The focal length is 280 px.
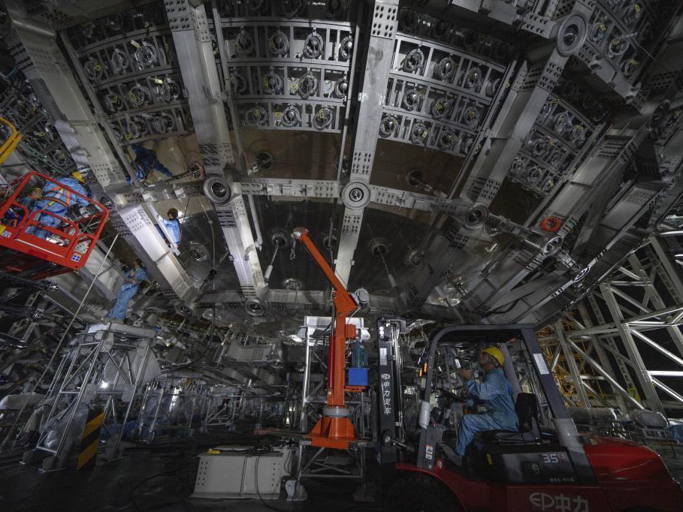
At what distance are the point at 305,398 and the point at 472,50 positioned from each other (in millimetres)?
8979

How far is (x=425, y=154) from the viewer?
9794mm

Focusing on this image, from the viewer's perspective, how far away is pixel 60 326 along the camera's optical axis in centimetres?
845

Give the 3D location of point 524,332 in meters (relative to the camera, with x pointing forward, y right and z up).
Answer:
(3.81, 2.47, -1.04)

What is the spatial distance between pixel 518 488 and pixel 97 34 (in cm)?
1144

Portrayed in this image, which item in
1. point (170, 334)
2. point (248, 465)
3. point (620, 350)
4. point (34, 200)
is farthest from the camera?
point (620, 350)

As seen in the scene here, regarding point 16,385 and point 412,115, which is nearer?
point 412,115

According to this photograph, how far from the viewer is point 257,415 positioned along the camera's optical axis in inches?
800

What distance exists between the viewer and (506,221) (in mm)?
7498

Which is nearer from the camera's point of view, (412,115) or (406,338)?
(412,115)

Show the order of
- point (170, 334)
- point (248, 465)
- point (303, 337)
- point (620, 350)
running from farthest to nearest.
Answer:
point (620, 350) > point (170, 334) > point (303, 337) > point (248, 465)

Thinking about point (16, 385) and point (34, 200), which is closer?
point (34, 200)

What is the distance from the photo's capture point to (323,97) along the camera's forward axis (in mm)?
6782

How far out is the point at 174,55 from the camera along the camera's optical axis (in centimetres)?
646

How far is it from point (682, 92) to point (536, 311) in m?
6.72

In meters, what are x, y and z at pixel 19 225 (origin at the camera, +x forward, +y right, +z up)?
(4.46, -5.45, 0.51)

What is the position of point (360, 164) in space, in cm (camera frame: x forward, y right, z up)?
(688, 45, 229)

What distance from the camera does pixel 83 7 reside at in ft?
18.6

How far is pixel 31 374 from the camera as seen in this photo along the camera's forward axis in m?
9.10

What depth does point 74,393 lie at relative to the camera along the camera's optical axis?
18.7 feet

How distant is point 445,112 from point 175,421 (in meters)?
18.5

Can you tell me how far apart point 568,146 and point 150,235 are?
39.3 ft

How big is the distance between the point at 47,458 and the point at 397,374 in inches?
268
